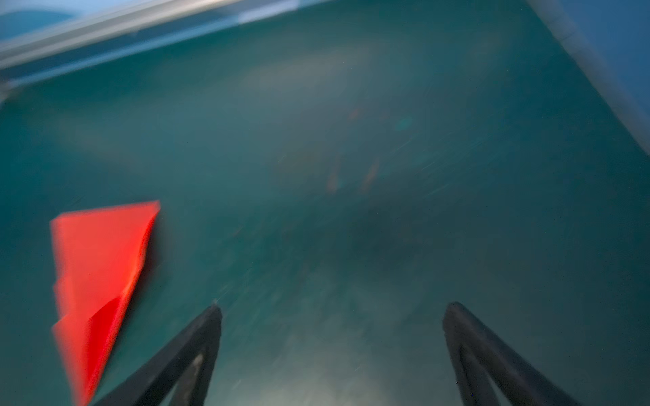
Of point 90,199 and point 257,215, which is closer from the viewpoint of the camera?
point 257,215

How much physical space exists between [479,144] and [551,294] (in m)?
0.16

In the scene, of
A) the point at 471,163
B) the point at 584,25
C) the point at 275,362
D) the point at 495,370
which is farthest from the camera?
the point at 584,25

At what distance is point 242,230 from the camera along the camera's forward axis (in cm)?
28.7

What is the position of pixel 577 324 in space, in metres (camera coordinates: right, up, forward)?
(0.214, -0.109, 0.194)

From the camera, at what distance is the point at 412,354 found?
0.680ft

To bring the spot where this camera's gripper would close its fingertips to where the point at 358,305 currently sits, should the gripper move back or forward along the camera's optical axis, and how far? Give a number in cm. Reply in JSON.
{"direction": "forward", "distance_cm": 13.6}

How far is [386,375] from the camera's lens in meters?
0.20

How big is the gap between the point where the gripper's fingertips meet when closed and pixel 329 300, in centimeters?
15.4

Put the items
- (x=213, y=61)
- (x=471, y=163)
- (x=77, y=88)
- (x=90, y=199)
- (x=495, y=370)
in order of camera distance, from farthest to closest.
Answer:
(x=77, y=88)
(x=213, y=61)
(x=90, y=199)
(x=471, y=163)
(x=495, y=370)

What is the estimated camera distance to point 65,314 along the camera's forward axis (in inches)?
11.18

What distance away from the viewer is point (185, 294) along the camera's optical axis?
269 mm

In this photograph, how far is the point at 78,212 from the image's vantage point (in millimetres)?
352

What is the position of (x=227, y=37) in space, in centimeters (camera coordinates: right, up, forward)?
(-20.3, 29.1, 46.5)

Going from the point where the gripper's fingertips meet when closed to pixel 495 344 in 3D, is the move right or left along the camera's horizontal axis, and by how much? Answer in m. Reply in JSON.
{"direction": "right", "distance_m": 0.054}

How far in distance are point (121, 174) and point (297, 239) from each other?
323 mm

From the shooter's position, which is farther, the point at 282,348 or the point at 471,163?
the point at 471,163

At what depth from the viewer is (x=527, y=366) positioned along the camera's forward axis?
0.06 meters

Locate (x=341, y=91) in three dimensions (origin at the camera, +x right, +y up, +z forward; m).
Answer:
(0.023, 0.139, 0.348)

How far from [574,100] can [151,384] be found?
43.2 centimetres

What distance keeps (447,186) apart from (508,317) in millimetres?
127

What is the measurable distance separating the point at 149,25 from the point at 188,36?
2.66 inches

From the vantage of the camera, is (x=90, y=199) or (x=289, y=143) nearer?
(x=289, y=143)

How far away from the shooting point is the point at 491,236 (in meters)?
0.23

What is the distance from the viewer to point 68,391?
25.2cm

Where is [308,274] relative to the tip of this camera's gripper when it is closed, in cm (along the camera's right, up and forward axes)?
(-1.9, -3.8, 15.7)

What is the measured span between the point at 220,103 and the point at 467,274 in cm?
42.0
